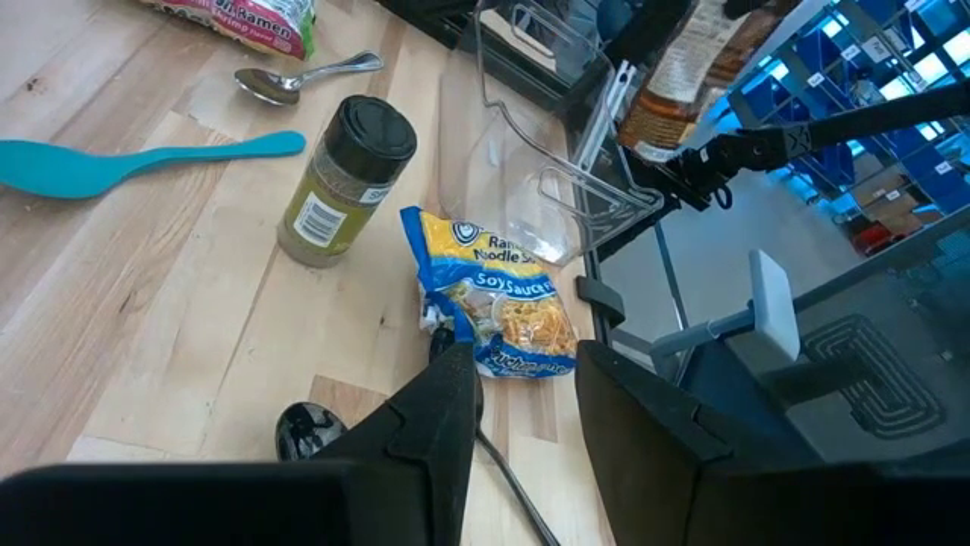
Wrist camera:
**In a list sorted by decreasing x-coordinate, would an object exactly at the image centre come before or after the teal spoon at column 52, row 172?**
Before

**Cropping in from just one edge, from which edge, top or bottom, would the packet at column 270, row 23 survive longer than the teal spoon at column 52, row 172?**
Bottom

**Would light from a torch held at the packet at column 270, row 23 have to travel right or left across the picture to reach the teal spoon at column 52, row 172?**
Left

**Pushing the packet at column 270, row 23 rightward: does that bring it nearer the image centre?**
Yes

